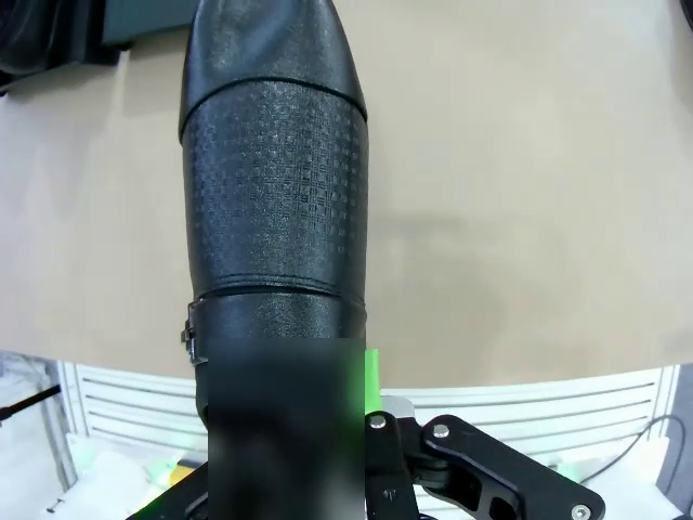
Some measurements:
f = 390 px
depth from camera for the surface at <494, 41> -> Approx. 33.6 cm
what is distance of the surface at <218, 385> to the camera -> Approx. 11.1 cm
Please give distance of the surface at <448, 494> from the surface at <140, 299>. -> Approx. 37.1 cm
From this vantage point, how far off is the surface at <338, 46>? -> Approx. 12.8 cm
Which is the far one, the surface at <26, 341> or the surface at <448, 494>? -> The surface at <26, 341>
